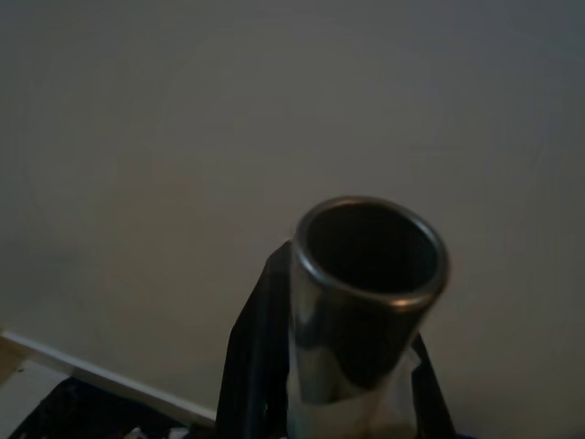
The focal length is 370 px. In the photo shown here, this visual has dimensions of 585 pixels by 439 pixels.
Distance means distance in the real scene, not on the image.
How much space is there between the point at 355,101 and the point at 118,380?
867mm

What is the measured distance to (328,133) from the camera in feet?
1.006

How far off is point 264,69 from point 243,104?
0.036 metres

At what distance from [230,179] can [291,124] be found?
9.0 centimetres

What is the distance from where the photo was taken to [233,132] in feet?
1.098

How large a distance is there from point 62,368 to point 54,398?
0.069 meters

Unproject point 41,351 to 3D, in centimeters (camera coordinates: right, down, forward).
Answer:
(-60.6, 31.6, 88.0)

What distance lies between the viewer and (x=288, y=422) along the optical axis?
0.234 ft

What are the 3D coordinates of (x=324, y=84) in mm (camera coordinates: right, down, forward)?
(25, -107, 286)

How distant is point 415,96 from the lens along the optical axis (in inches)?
10.63

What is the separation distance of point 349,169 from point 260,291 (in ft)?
0.841

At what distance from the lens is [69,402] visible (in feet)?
2.833

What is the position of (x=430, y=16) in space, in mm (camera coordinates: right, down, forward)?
(92, -136, 241)

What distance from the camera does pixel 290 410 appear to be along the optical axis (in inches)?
2.64

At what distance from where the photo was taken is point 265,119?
0.318 meters

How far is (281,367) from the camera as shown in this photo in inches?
2.58

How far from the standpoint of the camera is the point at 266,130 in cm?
32.3

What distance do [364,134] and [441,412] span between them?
0.253 metres
